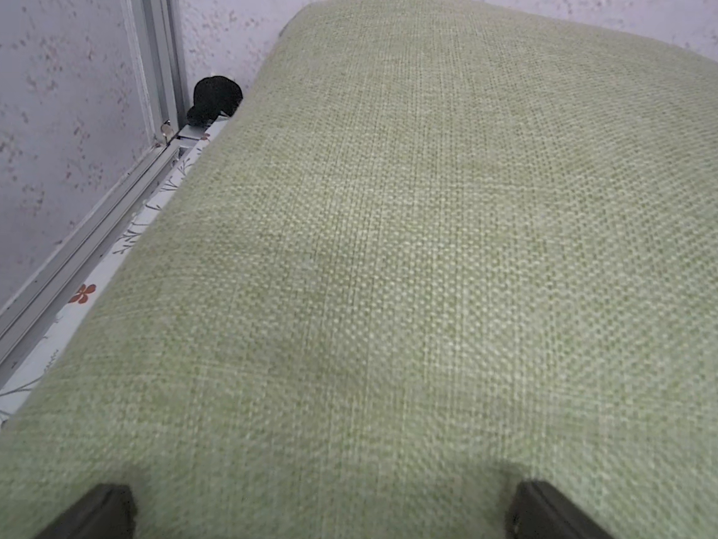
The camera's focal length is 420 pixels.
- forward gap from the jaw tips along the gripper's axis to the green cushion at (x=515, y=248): 4.4 centimetres
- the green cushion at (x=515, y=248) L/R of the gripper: right
